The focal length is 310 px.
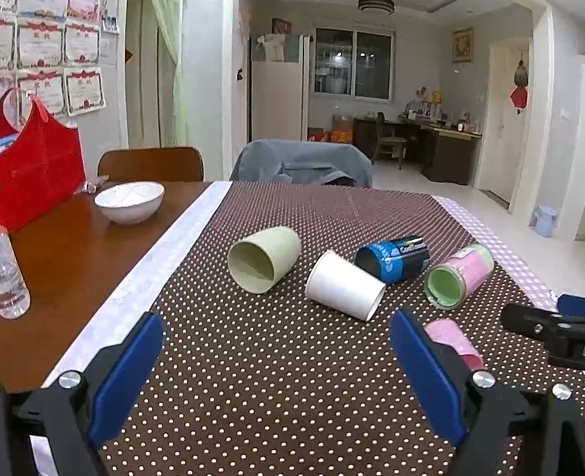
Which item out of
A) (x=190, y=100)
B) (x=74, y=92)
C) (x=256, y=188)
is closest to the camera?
(x=256, y=188)

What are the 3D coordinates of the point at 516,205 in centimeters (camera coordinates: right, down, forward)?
(252.2, -33.6, 283.2)

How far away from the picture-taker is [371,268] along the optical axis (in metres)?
0.44

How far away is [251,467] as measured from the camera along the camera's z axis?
0.21 m

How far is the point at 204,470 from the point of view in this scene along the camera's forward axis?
0.646ft

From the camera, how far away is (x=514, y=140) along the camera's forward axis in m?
3.03

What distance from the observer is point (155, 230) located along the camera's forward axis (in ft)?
1.95

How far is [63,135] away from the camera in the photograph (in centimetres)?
70.5

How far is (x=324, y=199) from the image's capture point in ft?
2.62

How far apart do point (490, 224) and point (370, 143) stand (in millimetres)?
2485

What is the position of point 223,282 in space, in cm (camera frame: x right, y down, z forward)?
(-10.2, 6.6, 45.2)

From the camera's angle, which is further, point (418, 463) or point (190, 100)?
point (190, 100)

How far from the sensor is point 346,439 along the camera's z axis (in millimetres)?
233

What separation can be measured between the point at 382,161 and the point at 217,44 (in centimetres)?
319.8

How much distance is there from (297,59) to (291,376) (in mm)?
3906

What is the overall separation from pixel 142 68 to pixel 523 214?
3.89 m

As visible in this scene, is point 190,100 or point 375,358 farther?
point 190,100

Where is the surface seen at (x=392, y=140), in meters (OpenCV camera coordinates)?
(1.518, -1.437, 4.361)

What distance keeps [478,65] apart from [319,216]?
4.28 m

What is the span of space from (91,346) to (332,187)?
745 millimetres

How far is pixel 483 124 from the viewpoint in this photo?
11.059ft

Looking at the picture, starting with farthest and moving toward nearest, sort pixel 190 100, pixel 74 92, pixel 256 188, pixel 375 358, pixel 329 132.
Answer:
pixel 329 132 > pixel 190 100 > pixel 74 92 > pixel 256 188 > pixel 375 358

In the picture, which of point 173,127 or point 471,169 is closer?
point 173,127
